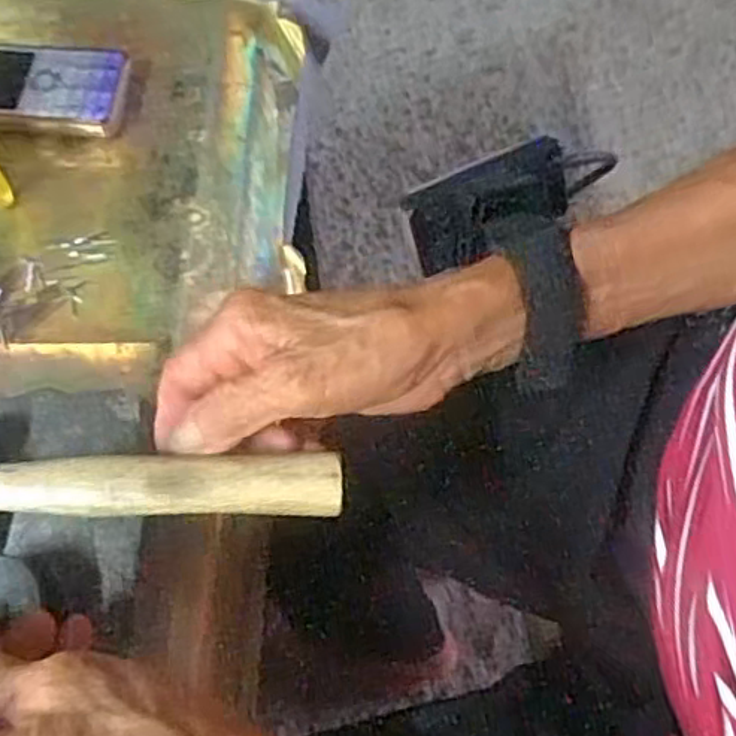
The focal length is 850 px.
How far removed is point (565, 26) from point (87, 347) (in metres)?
1.119

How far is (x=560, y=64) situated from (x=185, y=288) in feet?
3.270

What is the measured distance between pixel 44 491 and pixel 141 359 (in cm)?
12.0

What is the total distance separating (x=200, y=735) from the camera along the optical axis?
0.694 feet

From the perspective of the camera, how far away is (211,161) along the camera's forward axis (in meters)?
0.475

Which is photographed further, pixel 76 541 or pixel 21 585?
pixel 76 541

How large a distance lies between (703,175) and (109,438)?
251mm

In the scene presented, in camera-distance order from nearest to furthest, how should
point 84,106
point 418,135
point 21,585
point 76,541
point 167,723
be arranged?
1. point 167,723
2. point 21,585
3. point 76,541
4. point 84,106
5. point 418,135

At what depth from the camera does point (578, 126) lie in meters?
1.231

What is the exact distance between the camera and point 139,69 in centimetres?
50.0

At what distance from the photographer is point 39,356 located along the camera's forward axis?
0.412m

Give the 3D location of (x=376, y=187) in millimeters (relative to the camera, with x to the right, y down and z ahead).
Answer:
(11, -240, 1166)

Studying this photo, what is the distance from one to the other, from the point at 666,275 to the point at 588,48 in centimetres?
107.6

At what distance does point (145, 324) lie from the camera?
42.4cm

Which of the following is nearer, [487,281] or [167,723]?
[167,723]

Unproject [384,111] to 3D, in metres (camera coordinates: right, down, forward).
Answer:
(0.022, -0.359, 1.229)

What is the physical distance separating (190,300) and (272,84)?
0.565ft

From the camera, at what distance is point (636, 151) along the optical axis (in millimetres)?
1201

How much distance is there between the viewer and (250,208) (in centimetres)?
47.7

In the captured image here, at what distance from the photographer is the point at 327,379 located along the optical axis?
288mm

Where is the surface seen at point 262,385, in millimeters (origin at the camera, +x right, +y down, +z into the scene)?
(-37, 7, 293)

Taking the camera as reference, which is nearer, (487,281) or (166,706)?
(166,706)

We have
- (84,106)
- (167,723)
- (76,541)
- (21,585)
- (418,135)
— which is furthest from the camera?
(418,135)
